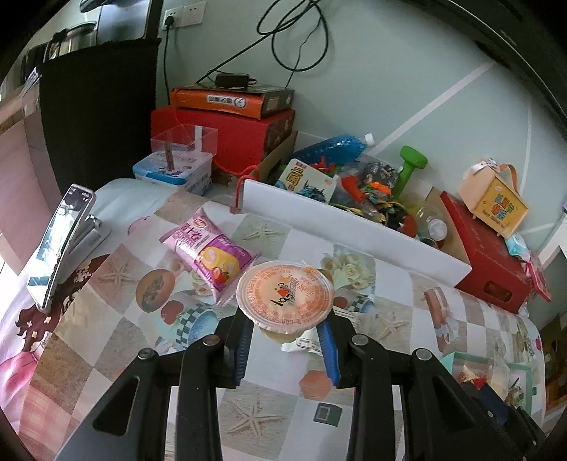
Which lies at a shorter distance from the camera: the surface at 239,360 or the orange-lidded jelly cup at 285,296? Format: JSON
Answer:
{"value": "surface at 239,360"}
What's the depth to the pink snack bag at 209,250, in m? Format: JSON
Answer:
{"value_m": 0.203}
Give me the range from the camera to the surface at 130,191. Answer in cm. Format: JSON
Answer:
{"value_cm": 30.1}
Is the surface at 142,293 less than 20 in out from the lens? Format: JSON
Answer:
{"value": true}
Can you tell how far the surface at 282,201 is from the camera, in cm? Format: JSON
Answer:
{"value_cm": 30.7}
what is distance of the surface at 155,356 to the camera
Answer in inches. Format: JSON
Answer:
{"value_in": 2.5}
